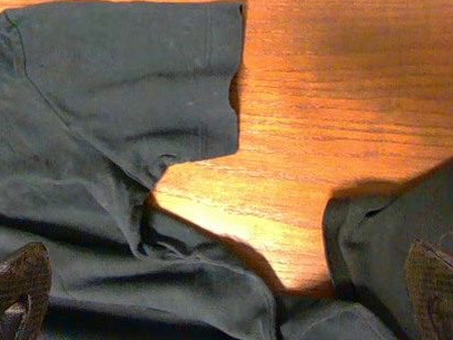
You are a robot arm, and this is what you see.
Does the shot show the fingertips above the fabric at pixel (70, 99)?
No
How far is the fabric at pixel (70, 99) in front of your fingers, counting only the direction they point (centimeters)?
~18.9 centimeters
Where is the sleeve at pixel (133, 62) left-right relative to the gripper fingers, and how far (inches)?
2.7 inches left
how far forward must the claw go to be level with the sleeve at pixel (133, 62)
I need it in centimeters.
~19.5 centimeters
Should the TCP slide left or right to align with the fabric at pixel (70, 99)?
Left
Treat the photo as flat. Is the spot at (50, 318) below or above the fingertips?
Below
